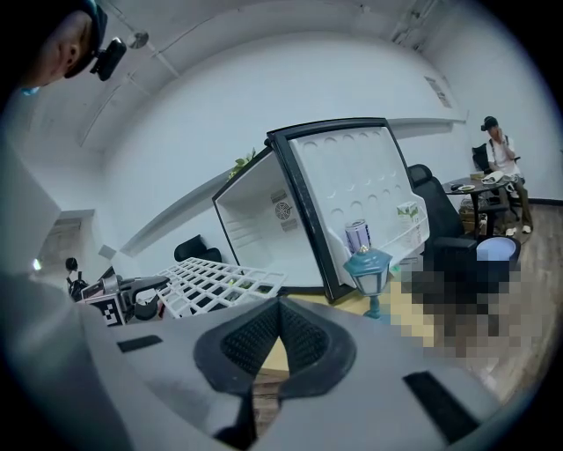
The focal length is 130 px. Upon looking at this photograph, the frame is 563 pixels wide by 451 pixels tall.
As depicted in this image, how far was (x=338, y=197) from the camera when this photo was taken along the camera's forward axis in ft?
0.972

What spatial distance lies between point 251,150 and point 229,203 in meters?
0.530

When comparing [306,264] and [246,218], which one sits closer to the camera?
[306,264]

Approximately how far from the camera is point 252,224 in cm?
67.2

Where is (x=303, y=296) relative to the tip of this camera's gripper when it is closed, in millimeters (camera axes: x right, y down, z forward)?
(77, 164, 320)

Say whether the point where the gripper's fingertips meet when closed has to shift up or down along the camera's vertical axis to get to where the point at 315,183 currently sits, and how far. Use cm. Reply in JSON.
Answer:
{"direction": "up", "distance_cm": 16.4}

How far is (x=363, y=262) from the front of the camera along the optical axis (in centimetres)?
18.3

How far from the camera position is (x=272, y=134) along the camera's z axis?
26.6 centimetres

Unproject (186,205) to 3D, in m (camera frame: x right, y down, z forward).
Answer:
(-0.882, -0.247, 1.056)

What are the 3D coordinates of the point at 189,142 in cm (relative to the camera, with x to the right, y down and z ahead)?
(-76.9, -74.9, 85.0)

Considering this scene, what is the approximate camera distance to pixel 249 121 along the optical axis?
827 millimetres

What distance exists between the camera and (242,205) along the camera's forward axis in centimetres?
64.4

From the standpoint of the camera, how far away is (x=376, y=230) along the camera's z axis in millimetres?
312

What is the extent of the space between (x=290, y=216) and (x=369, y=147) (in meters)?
0.399

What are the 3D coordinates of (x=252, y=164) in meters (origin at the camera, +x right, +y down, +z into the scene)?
(-0.090, -0.208, 0.375)

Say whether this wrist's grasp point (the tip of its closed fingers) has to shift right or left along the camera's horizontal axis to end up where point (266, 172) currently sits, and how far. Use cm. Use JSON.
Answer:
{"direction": "left", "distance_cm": 4.9}

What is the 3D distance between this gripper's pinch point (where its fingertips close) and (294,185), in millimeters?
237

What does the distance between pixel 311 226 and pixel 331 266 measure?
103mm

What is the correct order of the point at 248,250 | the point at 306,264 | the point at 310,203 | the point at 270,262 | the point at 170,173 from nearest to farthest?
1. the point at 310,203
2. the point at 306,264
3. the point at 248,250
4. the point at 270,262
5. the point at 170,173

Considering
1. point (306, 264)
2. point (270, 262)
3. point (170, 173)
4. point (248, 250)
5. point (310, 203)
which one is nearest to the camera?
point (310, 203)

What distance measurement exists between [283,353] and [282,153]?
44.2cm

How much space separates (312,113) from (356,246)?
109.8cm

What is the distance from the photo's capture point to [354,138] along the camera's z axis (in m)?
0.292

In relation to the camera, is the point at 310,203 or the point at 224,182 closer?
the point at 310,203

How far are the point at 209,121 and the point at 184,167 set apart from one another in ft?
1.443

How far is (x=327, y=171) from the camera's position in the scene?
11.46 inches

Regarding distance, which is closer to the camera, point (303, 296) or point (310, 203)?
point (310, 203)
